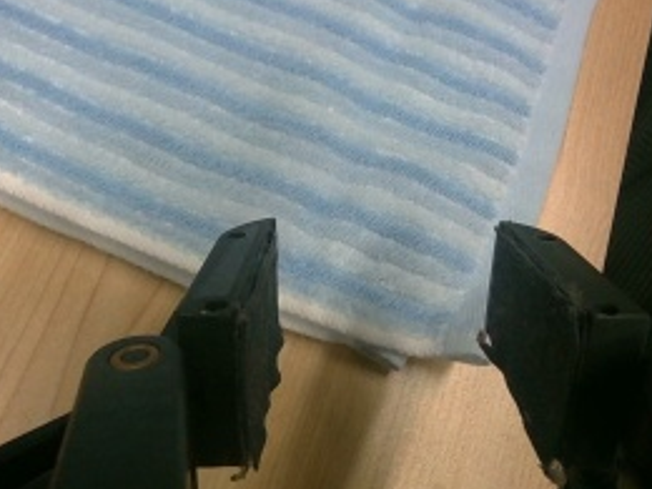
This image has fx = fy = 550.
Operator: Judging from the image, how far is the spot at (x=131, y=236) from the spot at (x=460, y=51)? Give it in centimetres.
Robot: 12 cm.
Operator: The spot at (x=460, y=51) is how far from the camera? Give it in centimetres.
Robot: 18 cm.
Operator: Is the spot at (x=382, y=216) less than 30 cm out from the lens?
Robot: Yep.
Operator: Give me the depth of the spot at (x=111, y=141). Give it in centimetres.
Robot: 16 cm.
